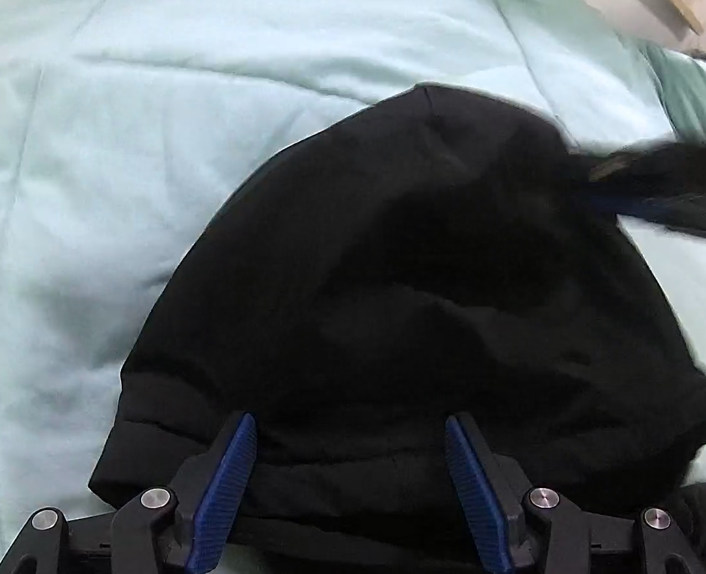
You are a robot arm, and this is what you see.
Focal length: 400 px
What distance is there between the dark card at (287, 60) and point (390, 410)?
not visible

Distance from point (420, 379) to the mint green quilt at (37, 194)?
0.165m

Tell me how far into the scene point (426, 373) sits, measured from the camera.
0.120m

